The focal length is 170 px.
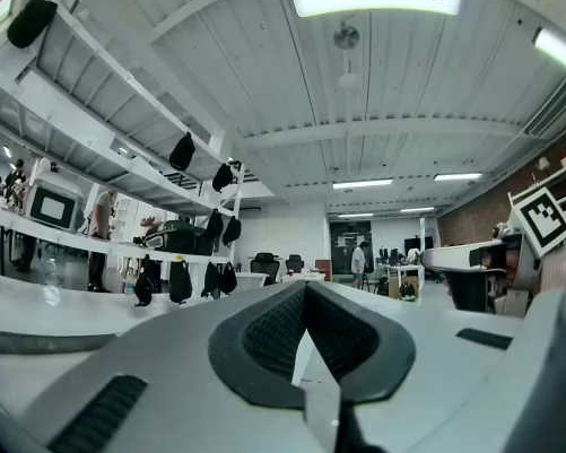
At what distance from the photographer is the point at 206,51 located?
3.735ft

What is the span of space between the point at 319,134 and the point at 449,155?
2.820 meters

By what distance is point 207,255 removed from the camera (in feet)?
5.138

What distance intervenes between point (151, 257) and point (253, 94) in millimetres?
2042

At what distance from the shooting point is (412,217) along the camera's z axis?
507.7cm

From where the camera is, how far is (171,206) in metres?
1.508

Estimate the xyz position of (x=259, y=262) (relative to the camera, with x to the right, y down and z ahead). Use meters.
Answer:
(-0.427, 0.653, 3.084)

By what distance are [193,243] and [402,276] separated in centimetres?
426.0

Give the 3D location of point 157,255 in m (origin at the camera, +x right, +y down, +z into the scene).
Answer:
(-0.724, 0.188, 0.894)

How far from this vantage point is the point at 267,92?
5.569 ft

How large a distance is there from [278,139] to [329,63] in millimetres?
1324

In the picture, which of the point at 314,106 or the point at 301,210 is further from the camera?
the point at 301,210

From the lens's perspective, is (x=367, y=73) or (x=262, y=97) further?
(x=262, y=97)

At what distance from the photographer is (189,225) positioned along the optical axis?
131.7 cm

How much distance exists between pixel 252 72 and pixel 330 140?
5.298 feet

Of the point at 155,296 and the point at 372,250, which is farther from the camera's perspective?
the point at 372,250

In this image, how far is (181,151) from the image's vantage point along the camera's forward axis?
964 mm

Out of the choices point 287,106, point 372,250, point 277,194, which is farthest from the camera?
point 372,250

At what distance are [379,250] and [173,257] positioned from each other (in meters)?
5.741

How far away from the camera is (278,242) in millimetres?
5381

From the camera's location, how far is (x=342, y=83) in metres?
1.203

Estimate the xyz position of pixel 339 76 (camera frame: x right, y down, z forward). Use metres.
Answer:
(0.596, -1.643, 1.369)

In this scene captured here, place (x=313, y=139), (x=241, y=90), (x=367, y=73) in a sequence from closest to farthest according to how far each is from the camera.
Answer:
(x=367, y=73), (x=241, y=90), (x=313, y=139)
